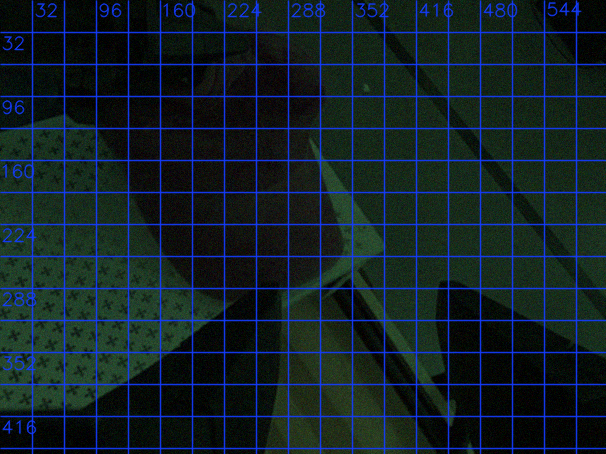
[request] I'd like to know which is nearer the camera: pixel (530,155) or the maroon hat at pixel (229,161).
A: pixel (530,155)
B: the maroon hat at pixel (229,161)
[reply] B
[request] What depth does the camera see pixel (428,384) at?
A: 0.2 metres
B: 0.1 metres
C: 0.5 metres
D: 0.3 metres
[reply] C
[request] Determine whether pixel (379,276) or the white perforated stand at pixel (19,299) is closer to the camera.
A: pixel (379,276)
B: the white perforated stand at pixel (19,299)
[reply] B
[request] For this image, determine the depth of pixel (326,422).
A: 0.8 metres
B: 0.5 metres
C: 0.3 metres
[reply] B
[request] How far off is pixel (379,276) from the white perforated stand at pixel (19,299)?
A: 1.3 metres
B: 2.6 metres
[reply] A
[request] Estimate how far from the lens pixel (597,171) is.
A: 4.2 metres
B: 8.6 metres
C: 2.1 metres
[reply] C
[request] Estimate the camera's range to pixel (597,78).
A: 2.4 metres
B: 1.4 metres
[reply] A
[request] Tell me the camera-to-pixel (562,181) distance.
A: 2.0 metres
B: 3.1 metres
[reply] A
